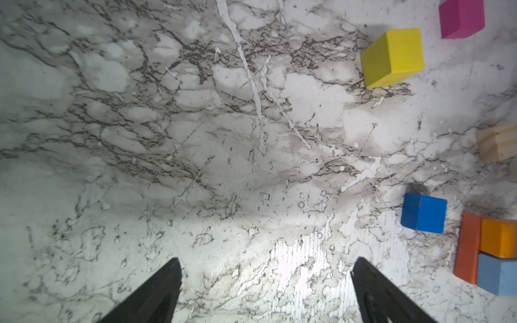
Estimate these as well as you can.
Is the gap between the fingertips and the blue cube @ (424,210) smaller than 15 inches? Yes
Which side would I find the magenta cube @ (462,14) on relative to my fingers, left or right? Right
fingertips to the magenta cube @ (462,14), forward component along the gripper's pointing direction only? 5.5 inches
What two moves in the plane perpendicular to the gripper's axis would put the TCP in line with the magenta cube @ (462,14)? 7.0 inches right; 5.1 inches up
